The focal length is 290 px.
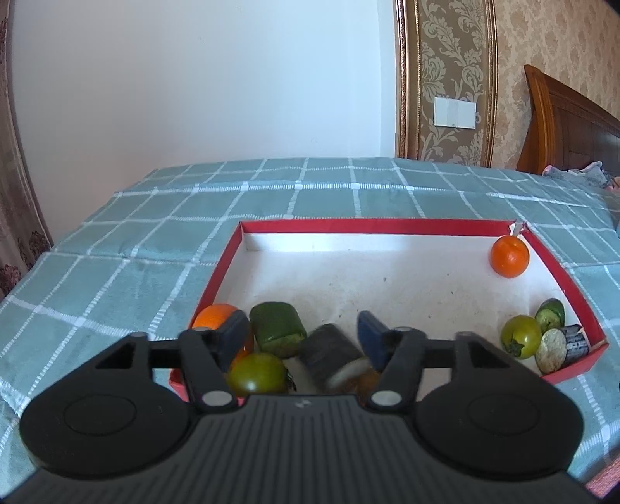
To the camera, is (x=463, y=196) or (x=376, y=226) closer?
(x=376, y=226)

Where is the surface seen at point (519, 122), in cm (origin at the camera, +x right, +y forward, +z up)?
(87.3, 83.5, 49.5)

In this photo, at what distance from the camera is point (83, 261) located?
30.0cm

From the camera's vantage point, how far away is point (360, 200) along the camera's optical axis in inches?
16.12

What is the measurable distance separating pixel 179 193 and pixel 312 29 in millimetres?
587

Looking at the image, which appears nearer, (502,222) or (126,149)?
(502,222)

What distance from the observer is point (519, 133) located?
0.862 metres

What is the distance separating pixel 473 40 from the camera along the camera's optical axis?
616mm

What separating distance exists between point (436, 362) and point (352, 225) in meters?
0.212

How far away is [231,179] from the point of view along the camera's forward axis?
0.517 meters

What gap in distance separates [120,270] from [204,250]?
0.105m

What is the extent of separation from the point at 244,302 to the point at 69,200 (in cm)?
90.0

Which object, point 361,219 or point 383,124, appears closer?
point 361,219

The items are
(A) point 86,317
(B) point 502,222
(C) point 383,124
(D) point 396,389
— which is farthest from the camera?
(C) point 383,124

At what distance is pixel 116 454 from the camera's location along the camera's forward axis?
0.035 meters

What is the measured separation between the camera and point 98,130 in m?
0.654

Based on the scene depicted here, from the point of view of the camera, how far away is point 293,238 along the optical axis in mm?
292

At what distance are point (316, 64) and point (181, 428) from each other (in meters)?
0.850

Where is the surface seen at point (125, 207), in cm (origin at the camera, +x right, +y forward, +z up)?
(-31.6, 44.4, 6.9)

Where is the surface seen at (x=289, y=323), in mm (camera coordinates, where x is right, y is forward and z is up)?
(-8, 179, -49)

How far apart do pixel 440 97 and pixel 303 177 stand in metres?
0.561

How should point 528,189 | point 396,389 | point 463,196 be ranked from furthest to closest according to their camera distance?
point 528,189 > point 463,196 > point 396,389

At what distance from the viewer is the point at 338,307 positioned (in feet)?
0.747
